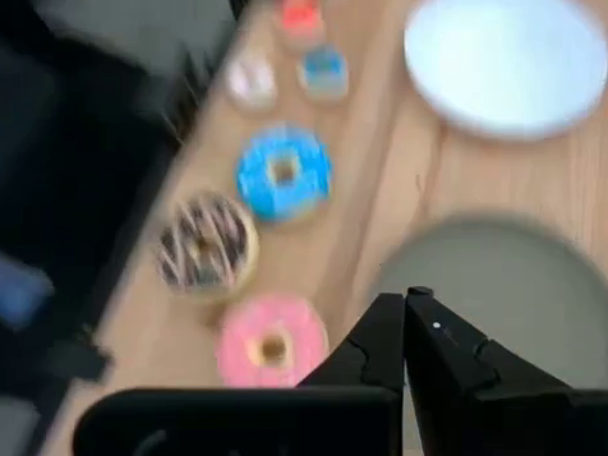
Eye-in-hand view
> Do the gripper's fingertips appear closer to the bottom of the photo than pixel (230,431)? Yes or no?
no
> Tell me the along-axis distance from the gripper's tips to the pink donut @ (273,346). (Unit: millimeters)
152 millimeters
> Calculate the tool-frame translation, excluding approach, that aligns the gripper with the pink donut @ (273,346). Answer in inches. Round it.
3 inches to the left and 5 inches down
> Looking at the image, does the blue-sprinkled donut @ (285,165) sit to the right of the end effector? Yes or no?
no
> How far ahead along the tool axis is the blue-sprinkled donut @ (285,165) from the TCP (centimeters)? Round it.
24 centimeters
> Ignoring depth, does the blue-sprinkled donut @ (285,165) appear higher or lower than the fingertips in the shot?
higher
